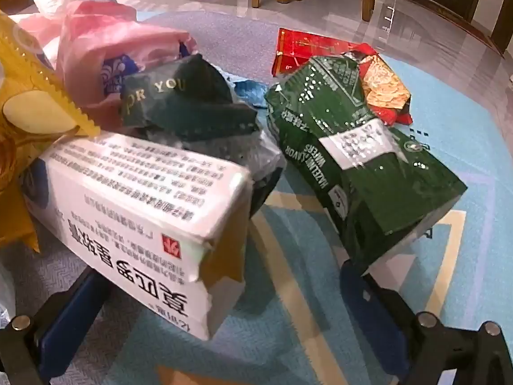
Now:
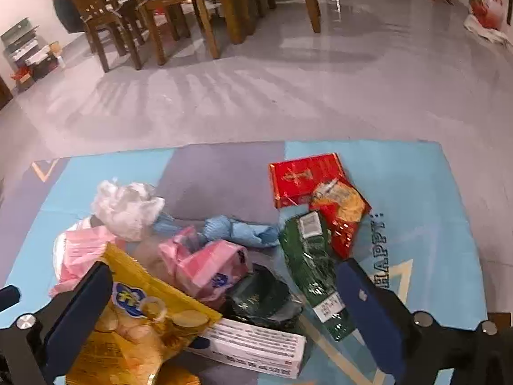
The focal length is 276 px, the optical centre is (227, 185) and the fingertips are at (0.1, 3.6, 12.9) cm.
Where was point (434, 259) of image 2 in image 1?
[491, 225]
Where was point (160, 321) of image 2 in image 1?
out of view
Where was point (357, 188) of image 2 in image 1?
[399, 78]
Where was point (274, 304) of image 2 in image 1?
[213, 123]
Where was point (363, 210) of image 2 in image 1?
[406, 104]
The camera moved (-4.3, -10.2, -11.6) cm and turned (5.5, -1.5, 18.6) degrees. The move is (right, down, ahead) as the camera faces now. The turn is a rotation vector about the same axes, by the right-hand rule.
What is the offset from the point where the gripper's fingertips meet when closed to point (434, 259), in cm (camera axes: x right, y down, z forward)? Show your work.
Same point in image 1: (491, 225)
Lens distortion: too large to triangulate
Estimated depth ≈ 22.9 cm
Right of the camera ≈ 22.6 cm
Down from the camera ≈ 8.1 cm
Offset = (right, down, depth) − fingertips = (22.6, 8.1, 22.9) − (0.1, 3.6, 12.9) = (22.5, 4.5, 10.0) cm
Would closing now pinch that exact spot? no
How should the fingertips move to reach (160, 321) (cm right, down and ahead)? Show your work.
Same point in image 1: out of view, so can't triangulate
Estimated depth ≈ 19.7 cm
Right of the camera ≈ -5.3 cm
Down from the camera ≈ 10.9 cm
Offset = (right, down, depth) − fingertips = (-5.3, 10.9, 19.7) − (0.1, 3.6, 12.9) = (-5.4, 7.3, 6.8) cm
Would closing now pinch that exact spot? no
